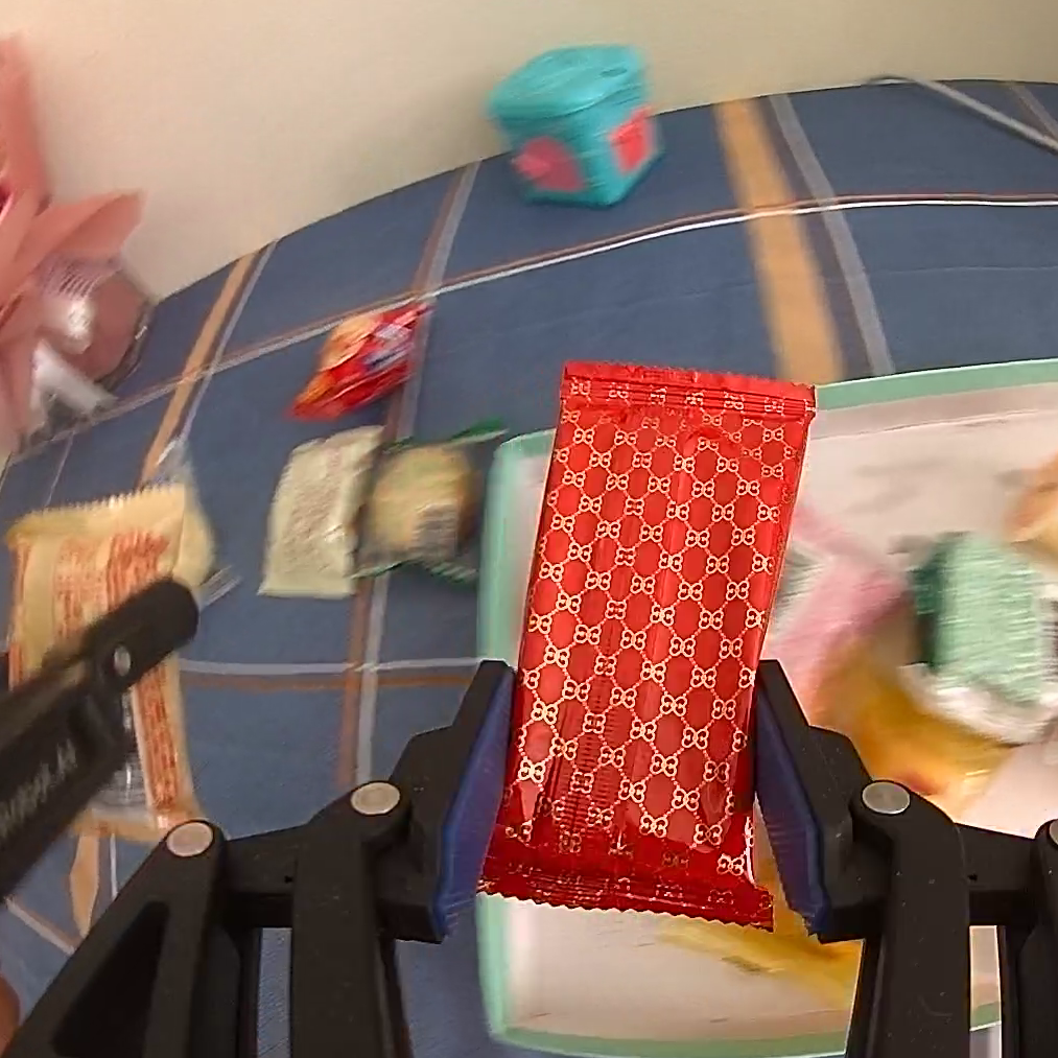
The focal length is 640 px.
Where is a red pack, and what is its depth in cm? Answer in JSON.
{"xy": [663, 609], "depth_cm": 11.2}
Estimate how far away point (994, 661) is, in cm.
15.8
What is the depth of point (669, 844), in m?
0.098
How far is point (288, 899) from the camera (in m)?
0.061
